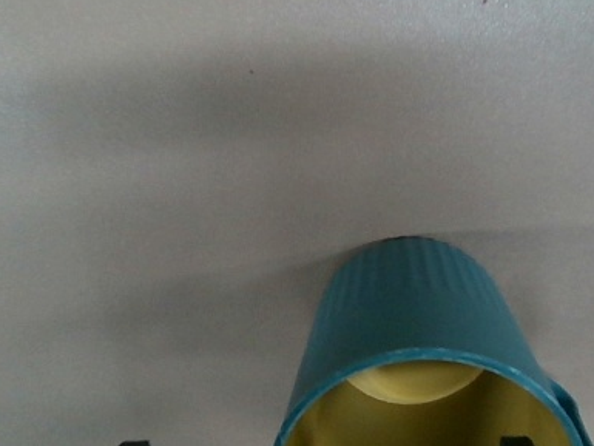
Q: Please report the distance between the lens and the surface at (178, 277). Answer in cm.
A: The surface at (178, 277) sits about 25 centimetres away.
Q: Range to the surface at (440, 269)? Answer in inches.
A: Close to 8 inches.
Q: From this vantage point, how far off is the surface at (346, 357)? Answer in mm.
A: Approximately 149 millimetres.
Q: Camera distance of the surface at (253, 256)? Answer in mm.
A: 239 millimetres or so.
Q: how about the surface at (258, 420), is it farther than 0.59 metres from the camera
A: No.
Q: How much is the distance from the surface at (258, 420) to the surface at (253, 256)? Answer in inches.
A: 3 inches or so.
